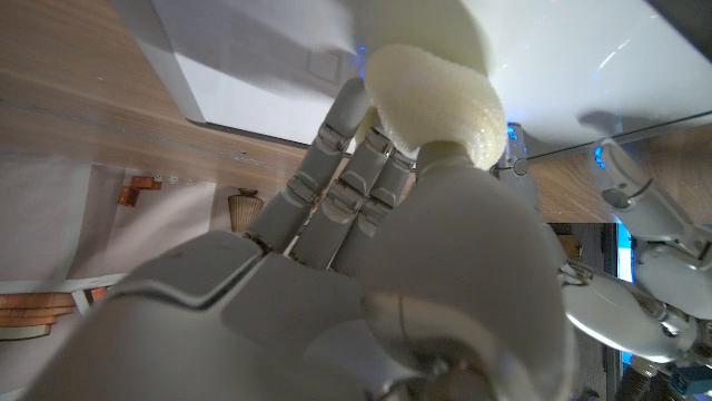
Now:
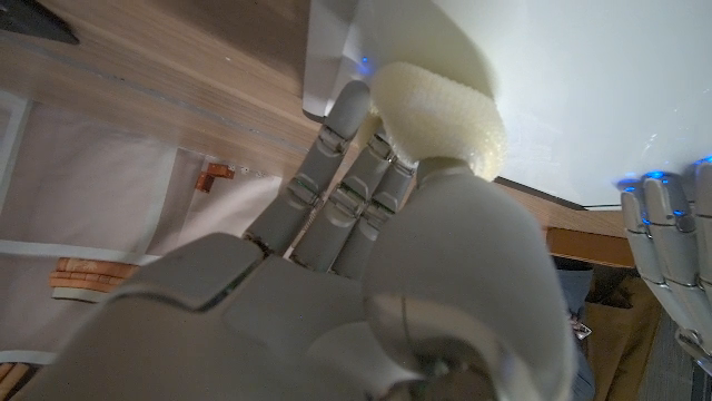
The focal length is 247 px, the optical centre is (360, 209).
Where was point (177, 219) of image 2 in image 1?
[102, 237]
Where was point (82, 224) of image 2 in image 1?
out of view
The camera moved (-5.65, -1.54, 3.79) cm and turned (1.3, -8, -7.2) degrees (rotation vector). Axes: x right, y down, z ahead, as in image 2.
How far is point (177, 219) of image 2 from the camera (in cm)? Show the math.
In image 1: (102, 237)
Lens distortion: small
Corrected for the turn = (102, 237) rotated by (-1.3, 8, 7.2) degrees = (163, 212)
Parallax in x = 163 - 177 = -14 px
Pixels from centre = 163 - 360 = -197 px
Depth = (focal length · move right - pixels from centre · move ahead) / parallax = (247 · (-5.65) - (-197) · 3.79) / (-14) = (-1395.55 - (-746.63)) / (-14) = -648.92 / (-14) = 46.4 cm
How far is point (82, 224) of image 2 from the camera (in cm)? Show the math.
In image 1: out of view, so can't triangulate
Depth by eye ≈ 41.1 cm
